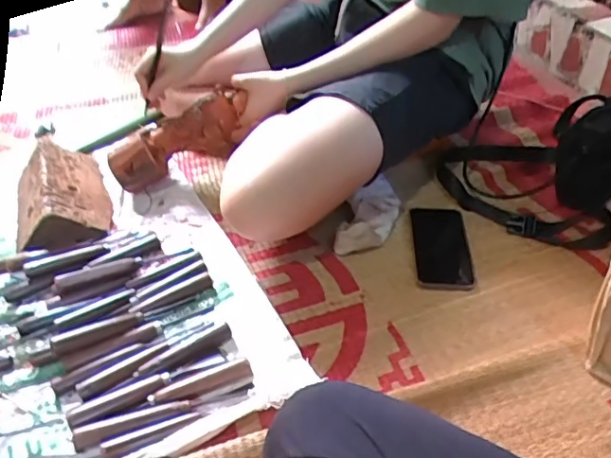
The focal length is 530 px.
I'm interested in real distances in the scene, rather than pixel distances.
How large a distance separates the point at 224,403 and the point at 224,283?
170 mm

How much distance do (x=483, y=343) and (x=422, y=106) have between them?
32.5 cm

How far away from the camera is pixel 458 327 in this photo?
640 millimetres

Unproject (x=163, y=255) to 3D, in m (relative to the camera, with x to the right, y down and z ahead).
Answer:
(-0.196, 0.036, 0.726)

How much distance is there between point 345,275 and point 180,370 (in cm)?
24.2

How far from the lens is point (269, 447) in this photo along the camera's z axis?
43.6 centimetres

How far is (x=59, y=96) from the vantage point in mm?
1119

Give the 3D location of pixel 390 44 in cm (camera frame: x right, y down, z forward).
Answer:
(11.5, -24.8, 70.7)

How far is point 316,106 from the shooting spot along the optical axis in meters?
0.679

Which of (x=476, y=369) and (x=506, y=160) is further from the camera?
(x=506, y=160)

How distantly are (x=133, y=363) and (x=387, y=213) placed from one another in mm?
396

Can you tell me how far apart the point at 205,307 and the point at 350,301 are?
0.186m

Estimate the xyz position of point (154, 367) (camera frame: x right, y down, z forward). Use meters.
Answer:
(-0.170, 0.157, 0.595)

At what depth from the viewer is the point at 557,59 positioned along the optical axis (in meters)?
1.057

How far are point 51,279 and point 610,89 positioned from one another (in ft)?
3.140

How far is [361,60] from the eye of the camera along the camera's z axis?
2.413 feet

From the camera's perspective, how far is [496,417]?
557 millimetres

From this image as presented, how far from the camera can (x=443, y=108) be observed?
0.753 metres

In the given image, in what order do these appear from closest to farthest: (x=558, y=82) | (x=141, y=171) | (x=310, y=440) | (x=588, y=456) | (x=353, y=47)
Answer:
1. (x=310, y=440)
2. (x=588, y=456)
3. (x=353, y=47)
4. (x=141, y=171)
5. (x=558, y=82)

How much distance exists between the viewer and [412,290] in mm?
682

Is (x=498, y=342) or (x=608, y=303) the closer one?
(x=608, y=303)

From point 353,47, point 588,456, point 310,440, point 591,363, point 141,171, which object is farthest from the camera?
point 141,171

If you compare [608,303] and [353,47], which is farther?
[353,47]
